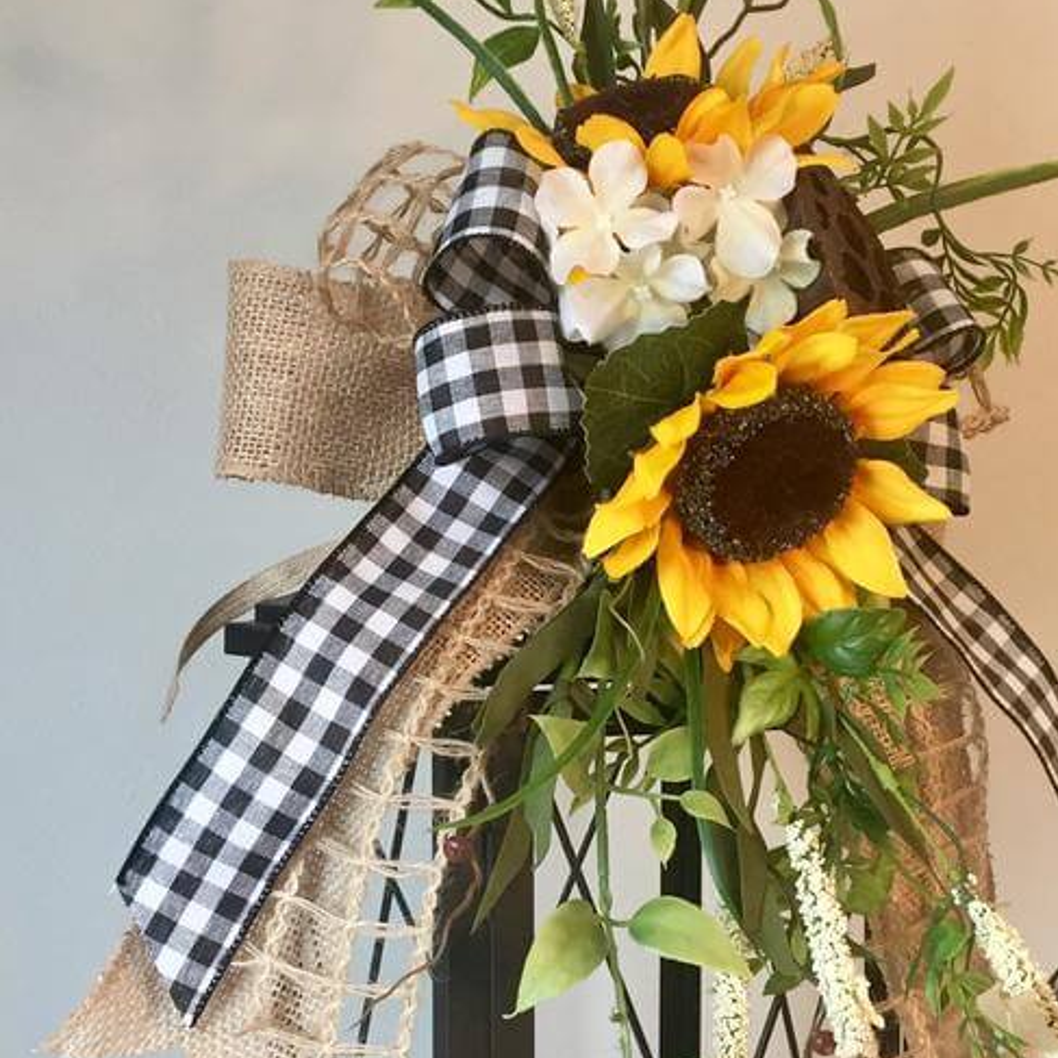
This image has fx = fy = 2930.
Query: Say the depth of the floral swag arrangement. Use cm. Number only.
Result: 78.5
Query: distance from camera to the spot at pixel (x=148, y=79)? Use cm. Number only.
Result: 105.7
Query: Camera-to-burlap ribbon at (x=322, y=907) range? Use cm. Number only.
Result: 82.7
Query: Are the camera and the black and white checkered ribbon at (x=439, y=565) more than 33 centimetres apart?
Result: yes
